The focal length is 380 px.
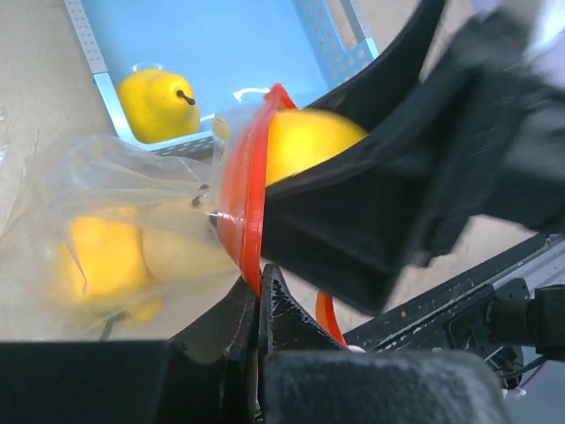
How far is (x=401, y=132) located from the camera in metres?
0.111

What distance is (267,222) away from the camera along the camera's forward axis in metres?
0.149

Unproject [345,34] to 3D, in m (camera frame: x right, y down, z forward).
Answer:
(0.084, -0.234, 0.498)

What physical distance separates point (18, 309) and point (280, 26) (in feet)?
1.318

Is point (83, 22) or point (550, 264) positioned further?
point (550, 264)

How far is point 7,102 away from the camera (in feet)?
1.029

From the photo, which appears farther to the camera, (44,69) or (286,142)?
(44,69)

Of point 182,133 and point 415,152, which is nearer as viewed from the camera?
point 415,152

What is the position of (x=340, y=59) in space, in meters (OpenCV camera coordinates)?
(0.070, -0.184, 0.456)

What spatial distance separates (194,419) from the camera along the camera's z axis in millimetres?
46

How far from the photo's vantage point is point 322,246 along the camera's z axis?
0.481 ft

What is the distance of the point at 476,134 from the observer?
101 mm

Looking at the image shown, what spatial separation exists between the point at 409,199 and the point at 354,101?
0.319ft

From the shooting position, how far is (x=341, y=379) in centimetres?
3.1

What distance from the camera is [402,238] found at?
0.426 ft

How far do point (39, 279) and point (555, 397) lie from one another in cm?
71.8

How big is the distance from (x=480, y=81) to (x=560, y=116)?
2.71 inches

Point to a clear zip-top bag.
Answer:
(112, 226)
